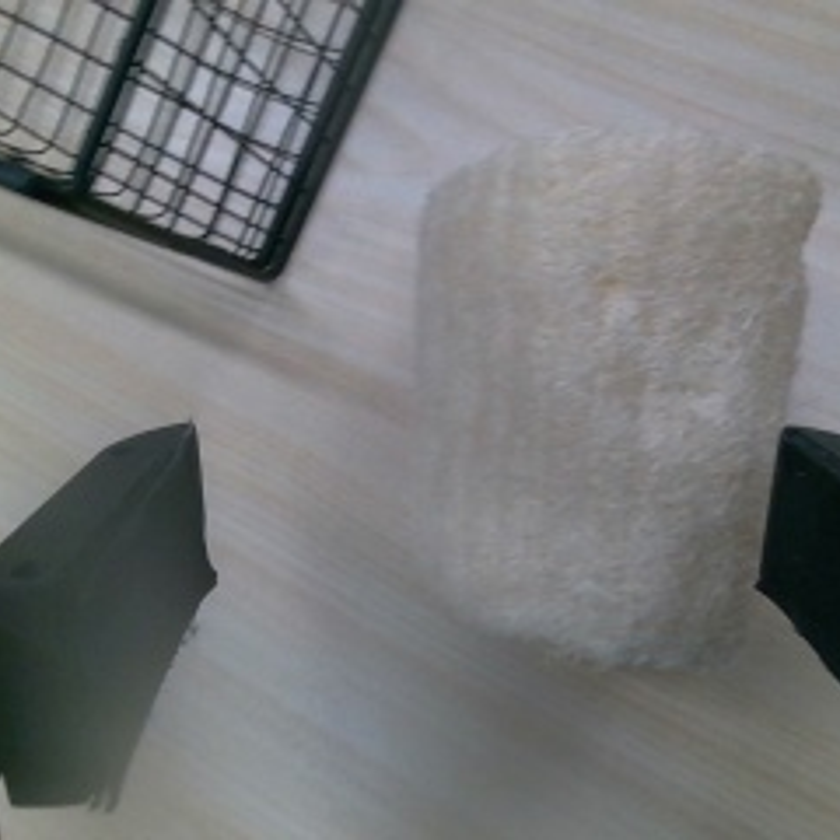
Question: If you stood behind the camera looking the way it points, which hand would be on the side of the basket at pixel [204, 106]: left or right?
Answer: Left

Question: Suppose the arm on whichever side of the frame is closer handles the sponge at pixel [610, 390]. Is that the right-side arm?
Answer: Yes

